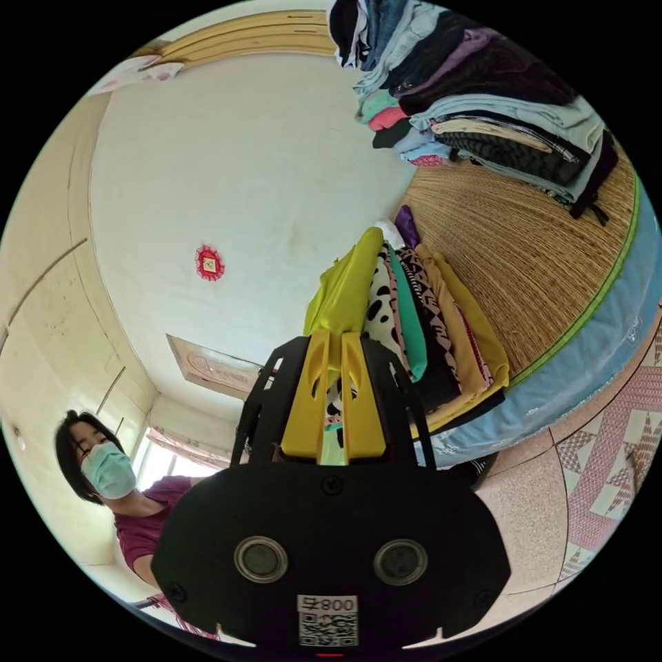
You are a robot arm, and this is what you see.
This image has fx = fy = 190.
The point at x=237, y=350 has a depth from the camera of 1.77 m.
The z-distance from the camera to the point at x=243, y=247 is 1.01 m.
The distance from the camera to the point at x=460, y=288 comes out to 0.28 m.
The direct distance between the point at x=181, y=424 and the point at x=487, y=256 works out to 5.32 m.
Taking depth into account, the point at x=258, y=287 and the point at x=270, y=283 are 0.10 m apart.
